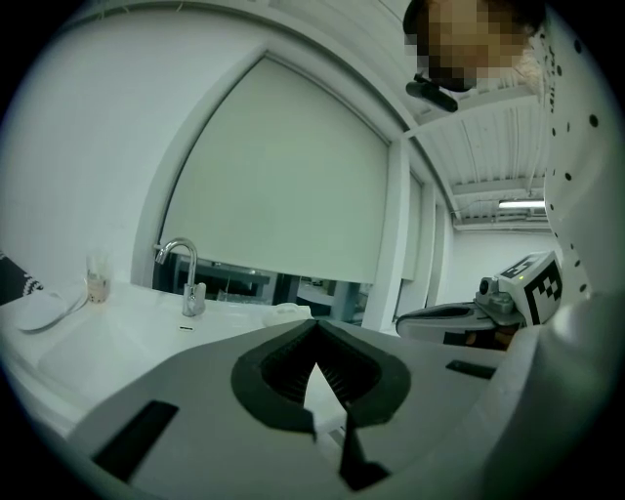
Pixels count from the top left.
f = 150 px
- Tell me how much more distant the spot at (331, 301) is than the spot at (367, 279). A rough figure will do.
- about 0.6 m
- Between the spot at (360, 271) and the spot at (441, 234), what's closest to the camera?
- the spot at (360, 271)
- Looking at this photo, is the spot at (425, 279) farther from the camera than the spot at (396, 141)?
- yep
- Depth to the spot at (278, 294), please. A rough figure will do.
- about 1.0 m
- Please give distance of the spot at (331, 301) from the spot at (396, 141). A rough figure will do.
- about 2.1 m
